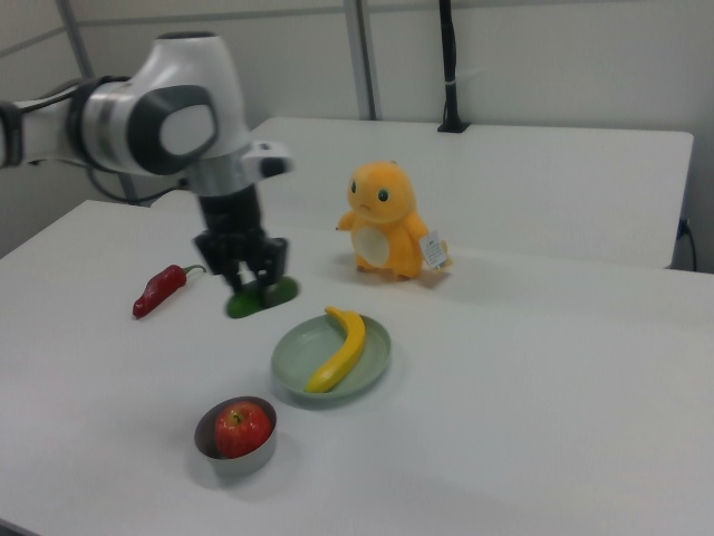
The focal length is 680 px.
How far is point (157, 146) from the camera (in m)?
0.688
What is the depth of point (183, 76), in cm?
71.8
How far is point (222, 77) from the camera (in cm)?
75.4
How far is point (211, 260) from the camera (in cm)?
90.9
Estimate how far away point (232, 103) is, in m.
0.772
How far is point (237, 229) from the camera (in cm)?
83.3
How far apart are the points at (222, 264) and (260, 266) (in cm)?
5.5
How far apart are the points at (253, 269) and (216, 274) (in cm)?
7.3
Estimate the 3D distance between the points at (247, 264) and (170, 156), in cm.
21.1
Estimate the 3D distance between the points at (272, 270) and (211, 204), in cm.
11.5
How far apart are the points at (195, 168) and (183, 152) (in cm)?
7.8
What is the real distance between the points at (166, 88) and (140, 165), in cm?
8.5
